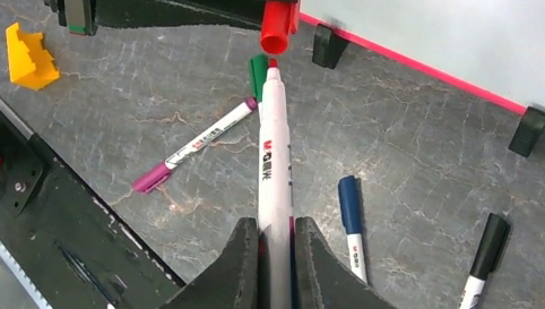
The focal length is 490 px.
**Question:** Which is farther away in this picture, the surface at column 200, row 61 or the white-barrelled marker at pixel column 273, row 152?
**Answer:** The more distant is the surface at column 200, row 61.

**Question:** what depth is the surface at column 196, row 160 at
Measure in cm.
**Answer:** The camera is 42.9cm from the surface at column 196, row 160.

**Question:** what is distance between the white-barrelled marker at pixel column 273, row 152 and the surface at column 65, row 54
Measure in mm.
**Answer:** About 451mm.

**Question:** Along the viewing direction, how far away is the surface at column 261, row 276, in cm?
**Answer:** It's roughly 9.6cm from the lens.

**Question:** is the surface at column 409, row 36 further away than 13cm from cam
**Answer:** yes

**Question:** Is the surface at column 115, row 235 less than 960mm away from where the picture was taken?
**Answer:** yes

